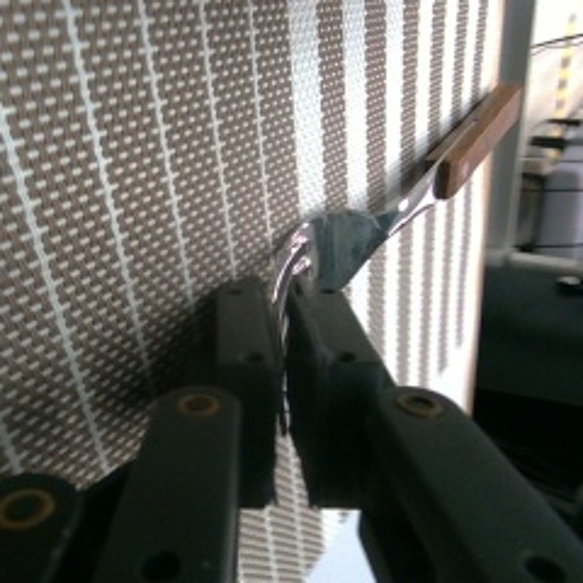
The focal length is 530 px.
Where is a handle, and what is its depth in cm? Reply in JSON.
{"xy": [470, 142], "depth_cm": 17.3}
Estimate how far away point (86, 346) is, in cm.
7.7
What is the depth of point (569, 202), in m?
2.67
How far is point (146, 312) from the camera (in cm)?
8.5
